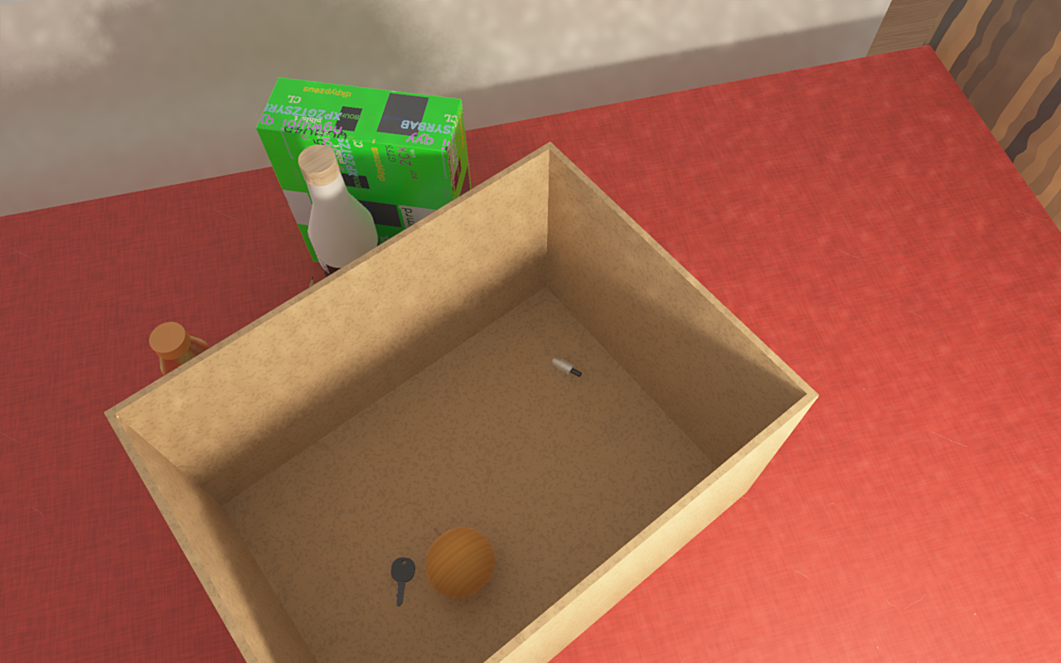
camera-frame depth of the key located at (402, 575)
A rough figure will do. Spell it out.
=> Seventy-one centimetres.
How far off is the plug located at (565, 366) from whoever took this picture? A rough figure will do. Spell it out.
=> Eighty centimetres.
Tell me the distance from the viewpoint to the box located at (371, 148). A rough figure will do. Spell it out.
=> Seventy centimetres.
